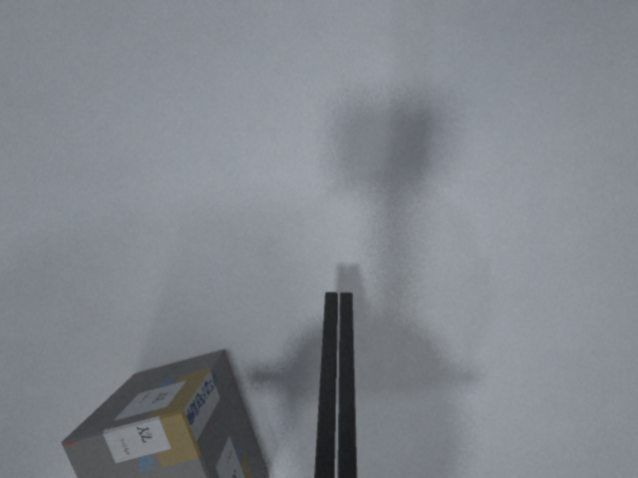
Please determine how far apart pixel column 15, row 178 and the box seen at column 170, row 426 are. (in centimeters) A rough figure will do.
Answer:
13
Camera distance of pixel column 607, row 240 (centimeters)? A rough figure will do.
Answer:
15
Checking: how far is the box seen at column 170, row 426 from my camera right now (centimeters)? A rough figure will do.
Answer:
12
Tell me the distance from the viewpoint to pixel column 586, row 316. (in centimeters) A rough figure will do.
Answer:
15
